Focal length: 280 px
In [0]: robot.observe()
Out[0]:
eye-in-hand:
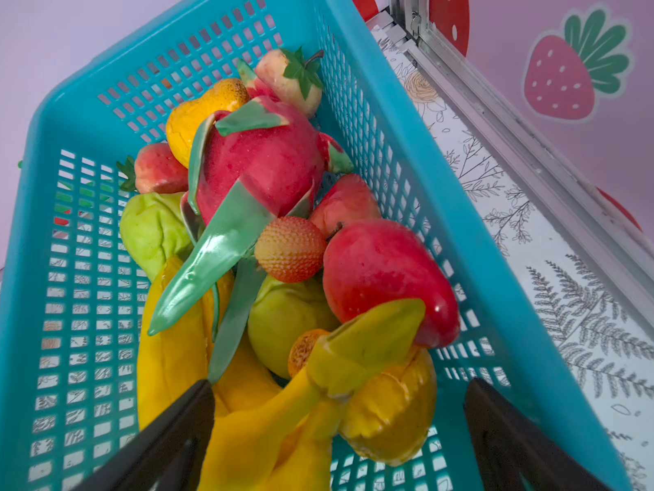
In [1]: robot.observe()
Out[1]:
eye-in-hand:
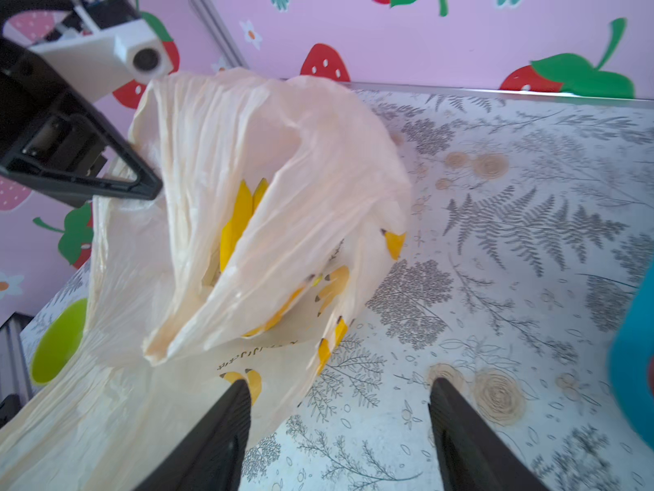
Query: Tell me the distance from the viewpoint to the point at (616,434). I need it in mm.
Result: Approx. 186 mm.
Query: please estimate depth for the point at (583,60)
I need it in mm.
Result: Approx. 314 mm.
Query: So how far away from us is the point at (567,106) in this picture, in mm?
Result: Approx. 322 mm.
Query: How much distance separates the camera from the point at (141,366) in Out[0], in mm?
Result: Approx. 157 mm.
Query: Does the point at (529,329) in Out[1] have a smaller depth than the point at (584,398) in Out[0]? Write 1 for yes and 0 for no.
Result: 0
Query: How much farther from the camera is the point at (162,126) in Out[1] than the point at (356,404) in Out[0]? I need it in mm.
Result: 37 mm.
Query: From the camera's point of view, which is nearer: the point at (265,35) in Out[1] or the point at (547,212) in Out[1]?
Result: The point at (547,212) in Out[1].
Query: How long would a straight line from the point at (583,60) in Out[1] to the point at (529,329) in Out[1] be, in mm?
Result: Approx. 322 mm.
